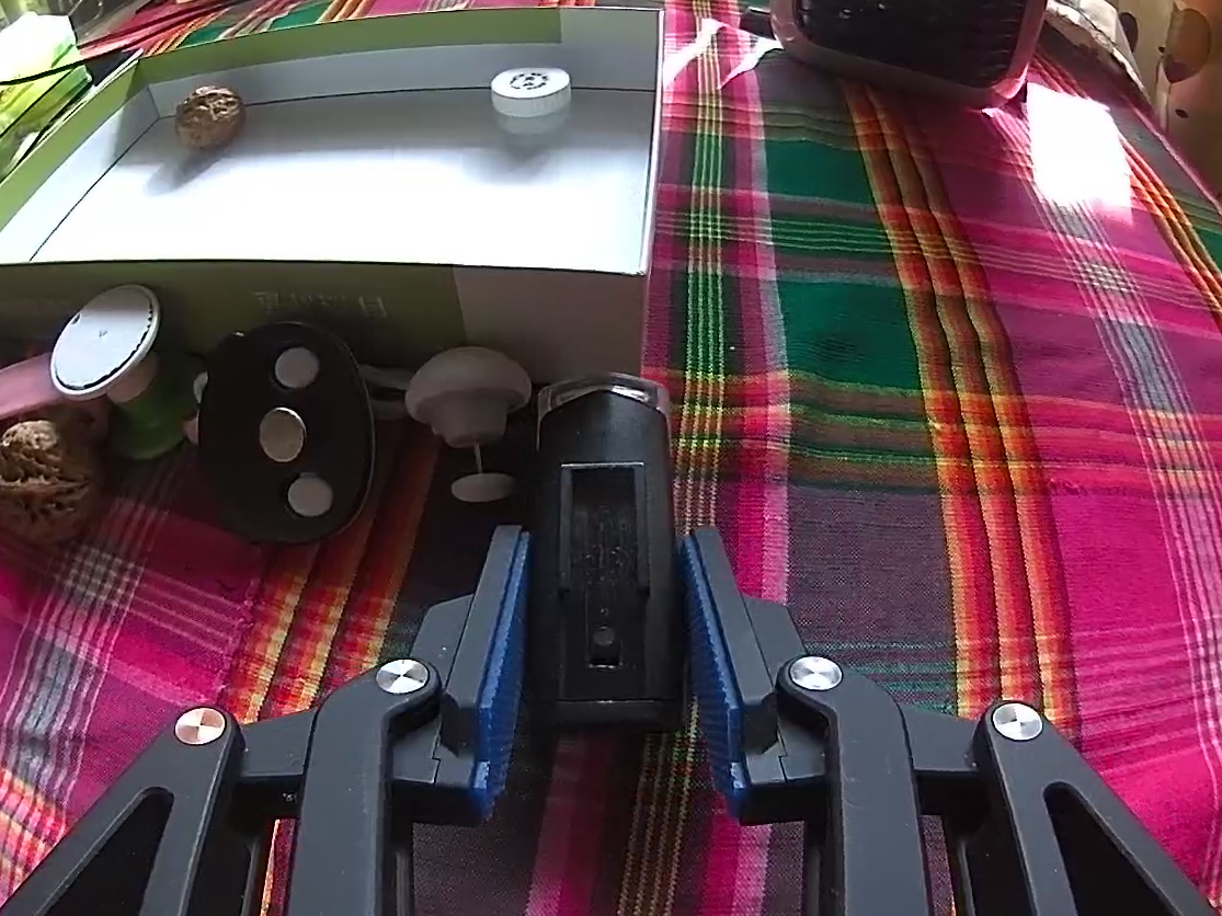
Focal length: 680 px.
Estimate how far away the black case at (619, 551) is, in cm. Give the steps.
Real size ≈ 2.3 cm
Edge pixels: (535, 551), (675, 551)
Apparent size = 675 - 535 = 140 px
Depth = focal length · real size / apparent size = 680 · 2.3 / 140 = 11.2 cm
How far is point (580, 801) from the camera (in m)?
0.099
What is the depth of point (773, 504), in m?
0.135
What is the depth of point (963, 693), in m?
0.106
